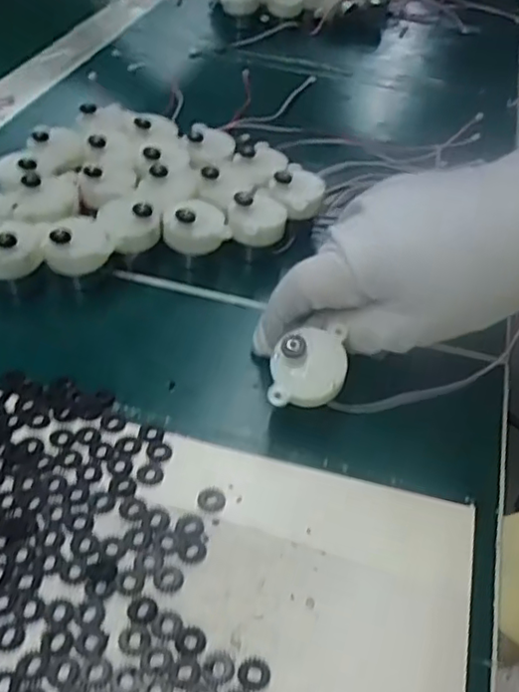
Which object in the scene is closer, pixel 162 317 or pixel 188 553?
pixel 188 553

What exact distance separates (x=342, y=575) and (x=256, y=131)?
31.9 cm

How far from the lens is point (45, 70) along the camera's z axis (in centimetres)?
53.0

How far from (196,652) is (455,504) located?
120mm

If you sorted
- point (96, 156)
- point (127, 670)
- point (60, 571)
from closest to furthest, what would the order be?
point (127, 670), point (60, 571), point (96, 156)

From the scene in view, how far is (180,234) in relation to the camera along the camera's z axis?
0.34 meters

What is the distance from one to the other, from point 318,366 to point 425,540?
8.4 cm

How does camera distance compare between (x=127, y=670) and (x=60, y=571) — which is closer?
(x=127, y=670)

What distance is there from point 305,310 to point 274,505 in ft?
0.28

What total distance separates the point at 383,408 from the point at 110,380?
0.12 metres

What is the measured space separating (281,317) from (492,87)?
38.0 centimetres

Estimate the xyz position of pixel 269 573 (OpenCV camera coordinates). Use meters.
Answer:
(0.004, 0.084, 0.223)

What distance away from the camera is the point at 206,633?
0.20 metres

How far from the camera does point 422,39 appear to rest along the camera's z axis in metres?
0.64

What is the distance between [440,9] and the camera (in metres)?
0.68

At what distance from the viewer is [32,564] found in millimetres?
221

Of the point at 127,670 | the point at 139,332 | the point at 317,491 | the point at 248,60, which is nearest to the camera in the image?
the point at 127,670

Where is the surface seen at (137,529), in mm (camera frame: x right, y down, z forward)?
(-46, 70, 234)

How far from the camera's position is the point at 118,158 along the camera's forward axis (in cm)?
38.5

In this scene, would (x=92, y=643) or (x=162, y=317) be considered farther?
(x=162, y=317)

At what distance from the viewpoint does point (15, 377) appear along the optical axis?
0.946ft

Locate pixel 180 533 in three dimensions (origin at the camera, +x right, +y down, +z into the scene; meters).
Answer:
(-0.030, 0.072, 0.233)

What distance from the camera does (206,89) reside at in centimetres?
57.5
